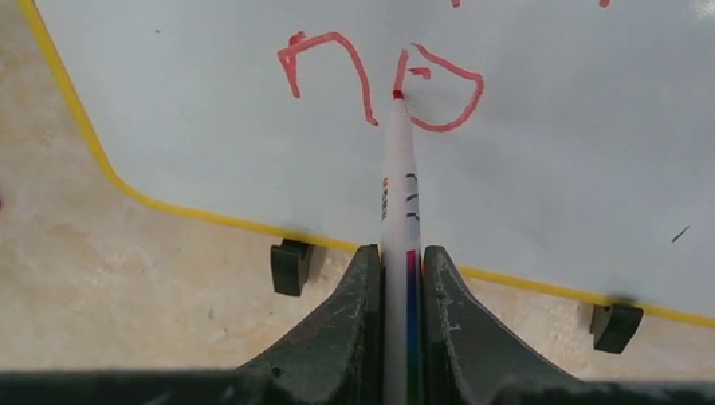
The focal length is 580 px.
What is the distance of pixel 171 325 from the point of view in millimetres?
312

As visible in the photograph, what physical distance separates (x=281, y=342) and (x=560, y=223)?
15.8 centimetres

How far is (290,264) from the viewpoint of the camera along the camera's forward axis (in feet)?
0.88

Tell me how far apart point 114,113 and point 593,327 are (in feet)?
0.75

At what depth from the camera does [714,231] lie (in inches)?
7.79

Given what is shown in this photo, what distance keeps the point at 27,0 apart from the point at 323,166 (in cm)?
11.6

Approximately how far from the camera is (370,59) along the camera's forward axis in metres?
0.19

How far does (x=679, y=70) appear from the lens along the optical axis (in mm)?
156

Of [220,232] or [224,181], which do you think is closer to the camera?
[224,181]

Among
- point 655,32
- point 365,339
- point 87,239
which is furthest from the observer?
point 87,239

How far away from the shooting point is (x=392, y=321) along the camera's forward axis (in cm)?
10.7

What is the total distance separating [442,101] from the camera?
19.0 cm

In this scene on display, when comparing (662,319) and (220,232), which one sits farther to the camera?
(220,232)

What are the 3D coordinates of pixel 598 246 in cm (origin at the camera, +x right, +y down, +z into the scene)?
(9.6, 1.7, 22.2)

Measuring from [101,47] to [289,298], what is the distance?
0.15m

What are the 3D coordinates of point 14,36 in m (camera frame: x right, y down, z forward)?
(-0.178, -0.087, 0.319)

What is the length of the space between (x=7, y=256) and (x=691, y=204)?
329 mm

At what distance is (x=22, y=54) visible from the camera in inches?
12.55

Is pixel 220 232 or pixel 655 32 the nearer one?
pixel 655 32

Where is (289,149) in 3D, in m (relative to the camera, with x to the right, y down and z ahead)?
(-0.026, -0.021, 0.230)

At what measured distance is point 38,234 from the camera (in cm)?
32.2

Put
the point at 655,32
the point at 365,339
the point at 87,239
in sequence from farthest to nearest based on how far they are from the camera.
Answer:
the point at 87,239, the point at 655,32, the point at 365,339

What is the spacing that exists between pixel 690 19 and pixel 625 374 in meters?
0.19
